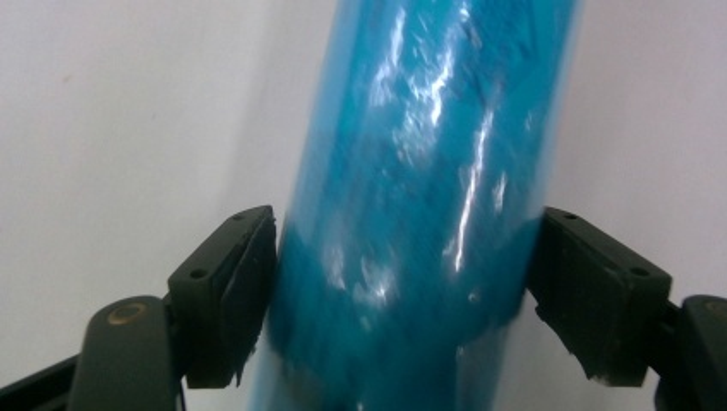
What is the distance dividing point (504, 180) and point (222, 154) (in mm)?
93

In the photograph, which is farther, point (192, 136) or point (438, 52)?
point (192, 136)

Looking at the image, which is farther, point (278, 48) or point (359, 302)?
point (278, 48)

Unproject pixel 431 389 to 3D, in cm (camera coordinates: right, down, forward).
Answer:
(1.1, 3.1, 6.2)

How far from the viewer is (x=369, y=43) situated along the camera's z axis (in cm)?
6.7

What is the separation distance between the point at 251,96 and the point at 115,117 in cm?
4.5

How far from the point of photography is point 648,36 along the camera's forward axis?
5.07 inches

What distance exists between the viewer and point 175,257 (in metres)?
0.122

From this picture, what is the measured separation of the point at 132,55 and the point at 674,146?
187mm

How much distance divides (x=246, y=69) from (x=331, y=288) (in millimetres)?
91

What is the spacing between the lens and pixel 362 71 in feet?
0.220

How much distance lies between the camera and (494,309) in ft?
0.220

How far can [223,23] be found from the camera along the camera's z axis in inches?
4.87

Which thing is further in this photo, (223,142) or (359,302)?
(223,142)

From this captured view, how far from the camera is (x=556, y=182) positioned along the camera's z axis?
127 mm

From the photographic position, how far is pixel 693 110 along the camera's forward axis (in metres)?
0.129

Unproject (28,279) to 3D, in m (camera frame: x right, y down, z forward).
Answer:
(-0.109, 0.024, 0.120)

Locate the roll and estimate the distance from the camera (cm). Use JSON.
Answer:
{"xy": [412, 213], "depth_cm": 6.3}
